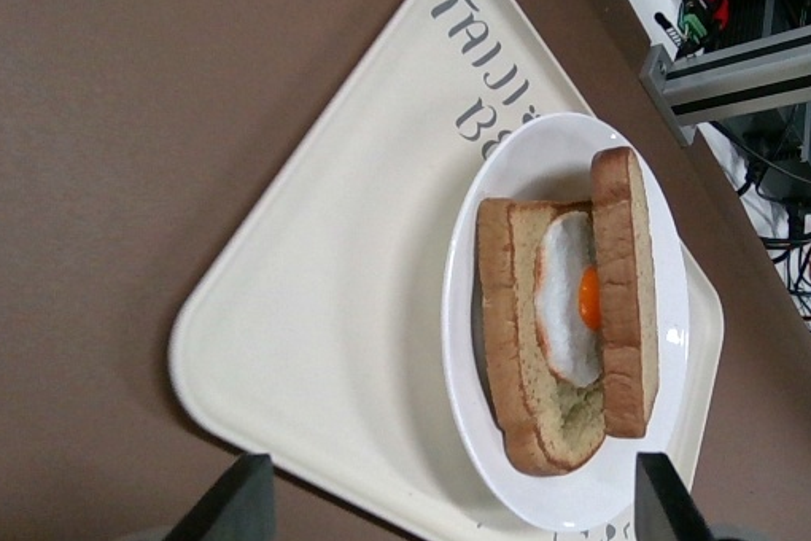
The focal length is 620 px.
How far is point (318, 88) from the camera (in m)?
0.263
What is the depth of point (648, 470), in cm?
13.8
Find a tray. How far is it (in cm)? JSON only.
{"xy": [304, 354], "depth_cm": 24.4}
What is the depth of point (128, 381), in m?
0.201
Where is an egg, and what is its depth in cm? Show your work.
Pixel: (565, 298)
Endpoints: (564, 215), (569, 381)
Size in pixels = √((569 − 564)² + (381 − 215)²) = 166 px
Real size ≈ 8.3 cm
Depth = focal length × real size / size in pixels = 620 × 8.3 / 166 = 31.0 cm
